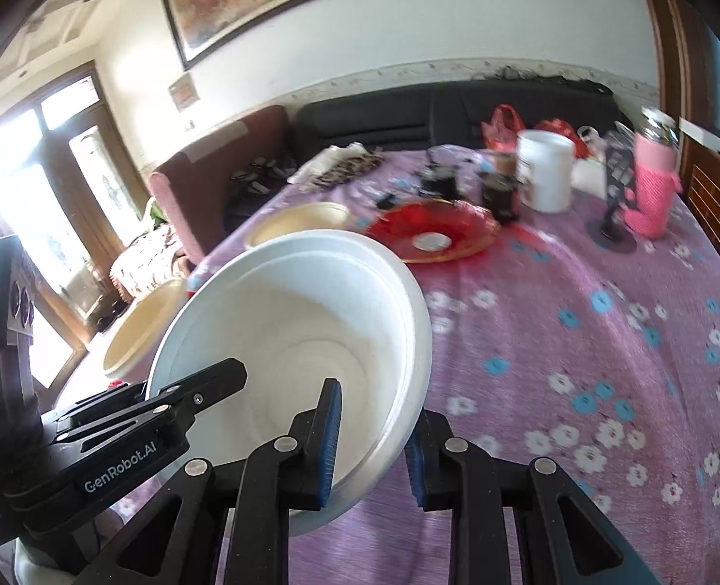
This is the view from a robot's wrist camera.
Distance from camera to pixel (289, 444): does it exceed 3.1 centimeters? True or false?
True
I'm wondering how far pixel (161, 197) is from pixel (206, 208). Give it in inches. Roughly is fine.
10 inches
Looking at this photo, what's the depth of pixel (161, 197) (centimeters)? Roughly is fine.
115 centimeters
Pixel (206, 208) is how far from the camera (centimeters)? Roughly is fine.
129 centimeters
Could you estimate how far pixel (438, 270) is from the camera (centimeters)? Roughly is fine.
33 centimeters
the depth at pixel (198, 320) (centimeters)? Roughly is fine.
17 centimeters
